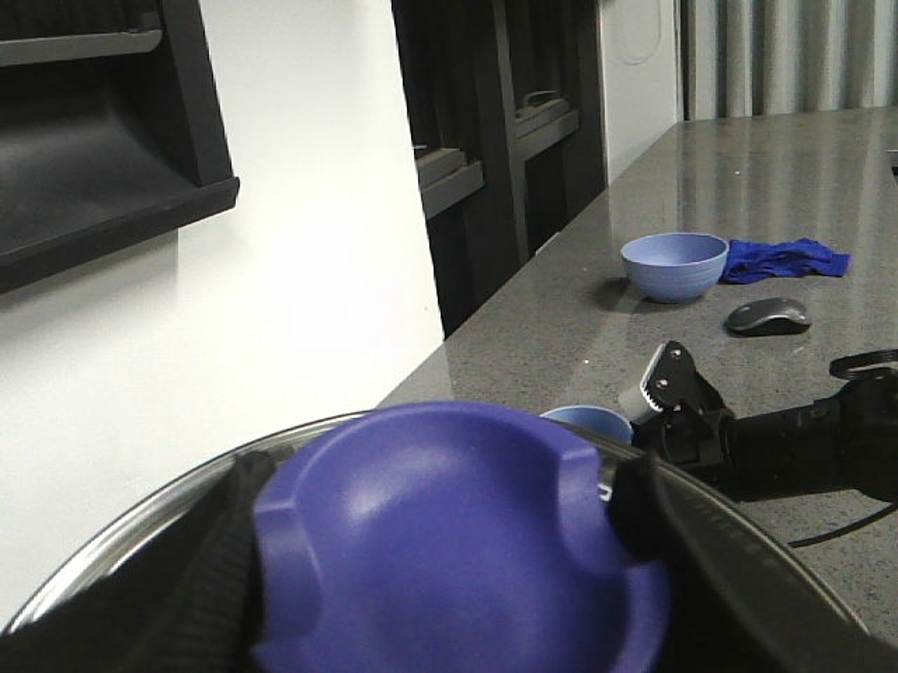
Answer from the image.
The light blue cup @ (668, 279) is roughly 13 centimetres across.
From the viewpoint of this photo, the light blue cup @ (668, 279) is 93 centimetres away.
